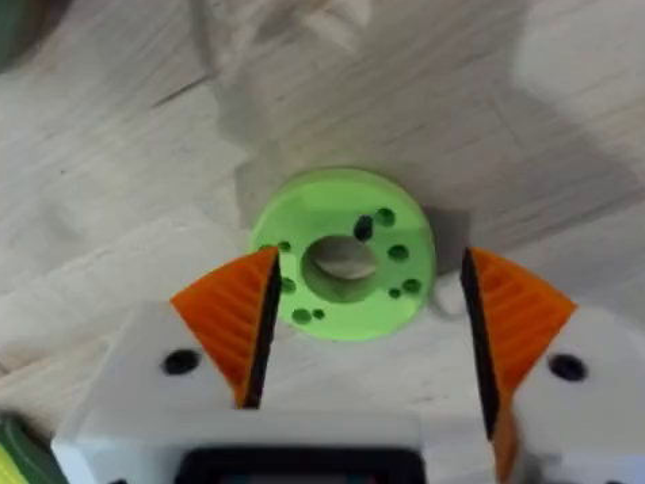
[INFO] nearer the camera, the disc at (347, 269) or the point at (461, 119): the point at (461, 119)
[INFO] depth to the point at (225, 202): 24.3 centimetres
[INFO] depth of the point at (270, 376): 29.7 centimetres
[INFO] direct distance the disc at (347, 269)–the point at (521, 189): 9.1 centimetres
